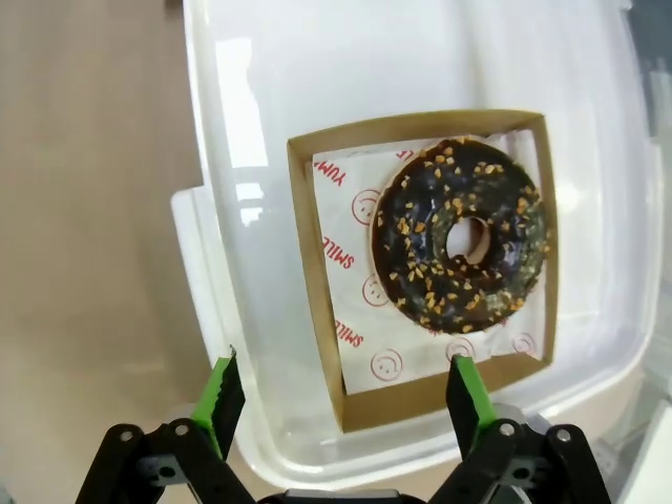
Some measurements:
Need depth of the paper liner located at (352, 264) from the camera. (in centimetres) 19.2 centimetres.
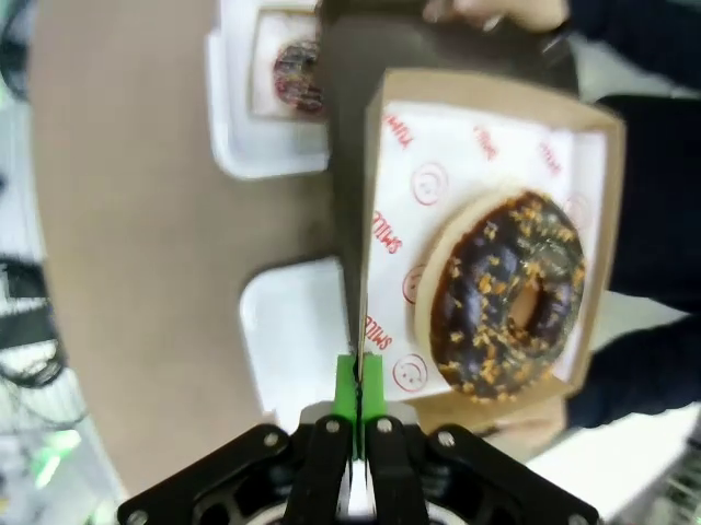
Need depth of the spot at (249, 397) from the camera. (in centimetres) 51.2 centimetres.
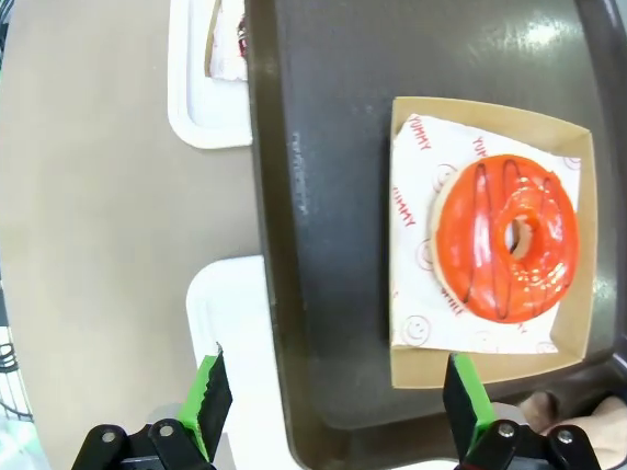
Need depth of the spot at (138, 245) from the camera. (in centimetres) 39.2 centimetres.
